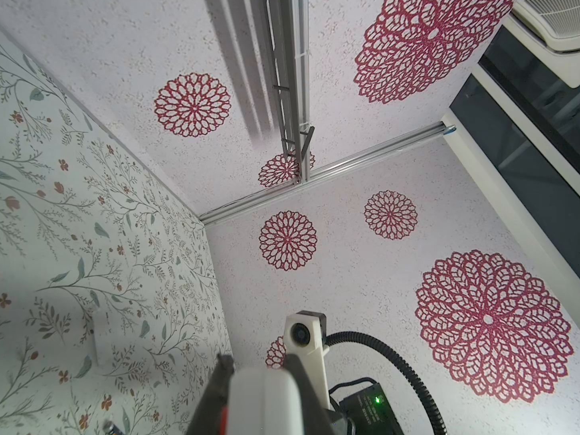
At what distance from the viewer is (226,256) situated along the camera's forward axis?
0.953 m

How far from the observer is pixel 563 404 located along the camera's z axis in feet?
2.594

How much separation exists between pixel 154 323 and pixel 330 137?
69.5cm

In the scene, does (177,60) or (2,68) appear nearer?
(2,68)

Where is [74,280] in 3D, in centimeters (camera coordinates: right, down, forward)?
(-26.5, 7.2, 30.2)

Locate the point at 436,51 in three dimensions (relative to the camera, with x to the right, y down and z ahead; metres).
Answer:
(0.371, -0.399, 0.729)

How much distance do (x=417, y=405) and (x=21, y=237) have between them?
95.6cm

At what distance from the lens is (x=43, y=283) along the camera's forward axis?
260 mm

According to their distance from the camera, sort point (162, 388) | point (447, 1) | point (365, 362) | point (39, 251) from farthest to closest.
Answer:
point (365, 362), point (447, 1), point (162, 388), point (39, 251)

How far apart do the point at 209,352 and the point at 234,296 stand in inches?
11.12

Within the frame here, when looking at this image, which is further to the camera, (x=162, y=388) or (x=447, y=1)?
(x=447, y=1)

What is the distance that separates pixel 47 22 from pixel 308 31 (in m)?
0.439

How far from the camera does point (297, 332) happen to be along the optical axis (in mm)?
285

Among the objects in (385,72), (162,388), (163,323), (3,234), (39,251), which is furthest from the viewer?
(385,72)

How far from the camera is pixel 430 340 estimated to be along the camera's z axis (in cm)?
84.7

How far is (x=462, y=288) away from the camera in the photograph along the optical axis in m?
0.891

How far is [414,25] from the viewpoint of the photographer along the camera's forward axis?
633 millimetres

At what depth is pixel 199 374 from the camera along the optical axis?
0.548 metres

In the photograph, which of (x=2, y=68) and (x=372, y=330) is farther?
(x=372, y=330)

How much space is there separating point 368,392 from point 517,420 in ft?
2.461

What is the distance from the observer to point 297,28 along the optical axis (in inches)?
19.25

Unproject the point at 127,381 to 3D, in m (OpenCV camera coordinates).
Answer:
(-0.218, 0.206, 0.338)

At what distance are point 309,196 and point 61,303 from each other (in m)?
0.828
